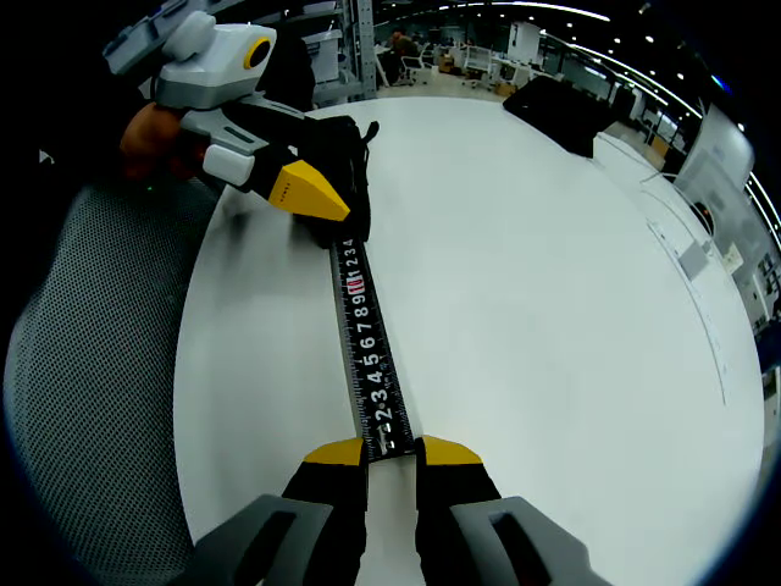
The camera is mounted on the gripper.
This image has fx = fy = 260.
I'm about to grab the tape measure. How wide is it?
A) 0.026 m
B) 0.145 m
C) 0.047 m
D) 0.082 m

A

